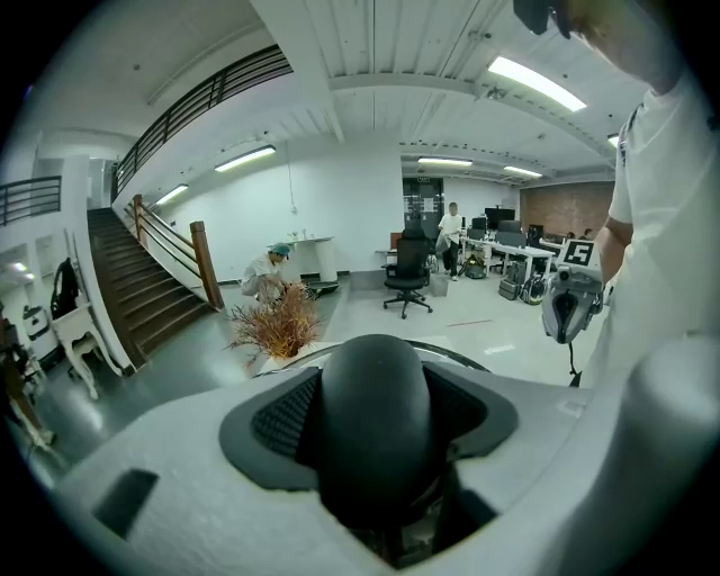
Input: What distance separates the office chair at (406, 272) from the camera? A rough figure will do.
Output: About 246 cm.
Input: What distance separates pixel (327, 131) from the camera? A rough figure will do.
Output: About 227 cm.
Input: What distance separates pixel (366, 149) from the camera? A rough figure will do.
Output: About 247 cm.
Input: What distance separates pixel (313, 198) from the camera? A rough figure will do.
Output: About 277 cm.
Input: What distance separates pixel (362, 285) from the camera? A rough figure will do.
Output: About 322 cm.
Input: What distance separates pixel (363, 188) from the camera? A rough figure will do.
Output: About 271 cm.
